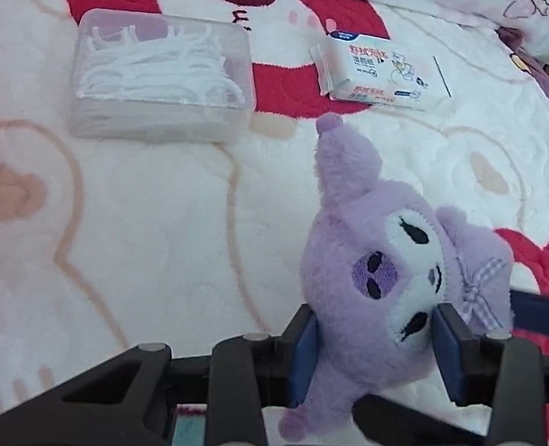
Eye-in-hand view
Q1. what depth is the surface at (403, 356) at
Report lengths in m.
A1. 0.141m

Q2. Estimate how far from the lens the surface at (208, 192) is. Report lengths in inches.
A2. 9.0in

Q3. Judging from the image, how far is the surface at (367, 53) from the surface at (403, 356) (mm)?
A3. 206mm

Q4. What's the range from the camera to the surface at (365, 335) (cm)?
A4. 14.2cm

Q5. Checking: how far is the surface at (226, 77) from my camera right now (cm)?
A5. 22.4cm

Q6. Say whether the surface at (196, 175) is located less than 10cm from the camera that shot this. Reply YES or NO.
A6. NO

